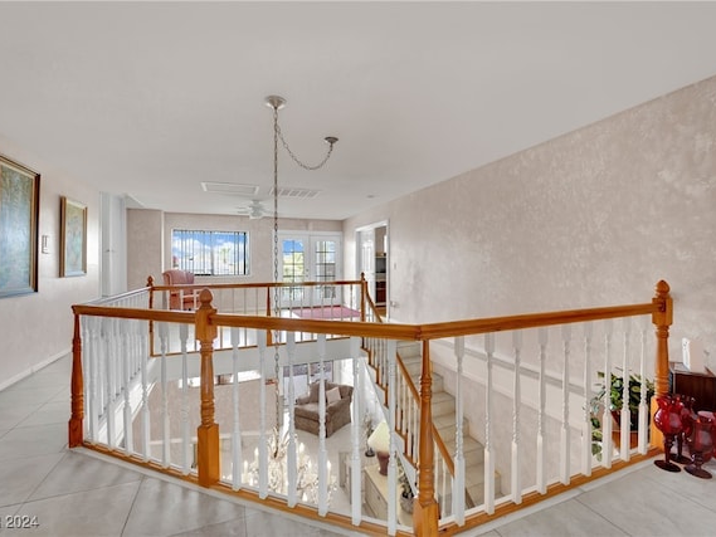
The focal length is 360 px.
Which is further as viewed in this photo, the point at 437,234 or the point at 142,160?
the point at 437,234

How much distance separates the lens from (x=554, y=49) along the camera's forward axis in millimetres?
1985

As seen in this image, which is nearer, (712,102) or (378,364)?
(712,102)

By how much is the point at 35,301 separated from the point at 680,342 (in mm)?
5874

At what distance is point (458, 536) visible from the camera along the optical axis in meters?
1.54

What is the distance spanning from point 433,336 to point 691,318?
2083mm

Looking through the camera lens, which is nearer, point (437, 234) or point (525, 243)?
point (525, 243)

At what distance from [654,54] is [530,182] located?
62.8 inches

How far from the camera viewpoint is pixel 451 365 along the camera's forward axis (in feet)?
16.0

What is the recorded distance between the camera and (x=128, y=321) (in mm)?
2493

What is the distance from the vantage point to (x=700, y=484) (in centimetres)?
185

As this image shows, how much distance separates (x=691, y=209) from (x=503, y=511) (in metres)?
2.28

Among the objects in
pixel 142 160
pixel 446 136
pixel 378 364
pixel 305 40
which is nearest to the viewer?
pixel 305 40

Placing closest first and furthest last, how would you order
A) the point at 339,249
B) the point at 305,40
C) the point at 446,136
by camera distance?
the point at 305,40, the point at 446,136, the point at 339,249

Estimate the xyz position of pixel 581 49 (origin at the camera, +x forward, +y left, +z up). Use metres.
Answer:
(1.98, -1.27, 1.24)

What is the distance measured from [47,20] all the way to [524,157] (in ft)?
12.3

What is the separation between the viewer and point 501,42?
193cm

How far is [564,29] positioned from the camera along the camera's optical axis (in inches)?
71.5

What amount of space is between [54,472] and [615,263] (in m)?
4.04

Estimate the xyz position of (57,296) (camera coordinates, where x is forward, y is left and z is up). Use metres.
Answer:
(4.41, 3.61, -0.33)

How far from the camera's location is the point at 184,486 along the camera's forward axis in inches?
76.1

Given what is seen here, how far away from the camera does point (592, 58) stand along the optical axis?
6.76 ft

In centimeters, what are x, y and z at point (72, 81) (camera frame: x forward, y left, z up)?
(239, 185, 122)
